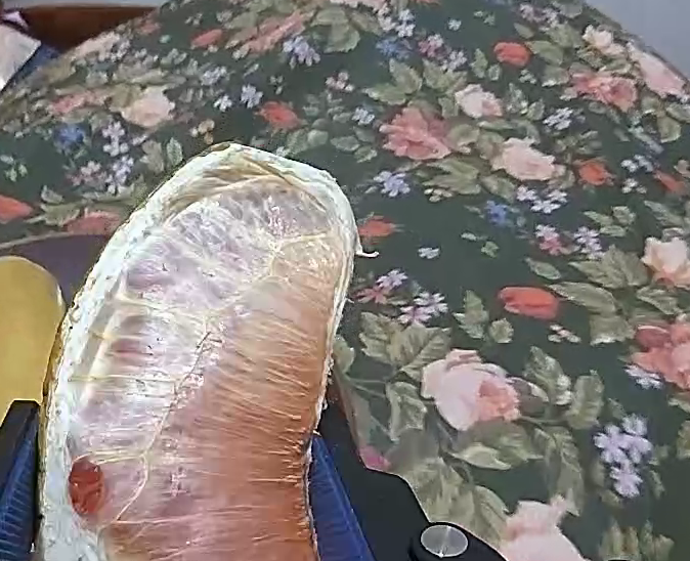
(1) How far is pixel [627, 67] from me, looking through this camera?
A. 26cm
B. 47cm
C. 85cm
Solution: B
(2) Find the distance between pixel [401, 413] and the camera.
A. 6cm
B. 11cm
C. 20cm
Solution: C
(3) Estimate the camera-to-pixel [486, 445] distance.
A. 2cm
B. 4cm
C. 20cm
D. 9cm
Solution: C
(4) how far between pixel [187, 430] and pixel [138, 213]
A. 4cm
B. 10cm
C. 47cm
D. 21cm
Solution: A
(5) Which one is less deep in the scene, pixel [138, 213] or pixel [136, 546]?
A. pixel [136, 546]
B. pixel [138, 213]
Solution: A
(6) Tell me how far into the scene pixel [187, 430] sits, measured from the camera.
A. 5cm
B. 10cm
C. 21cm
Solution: B
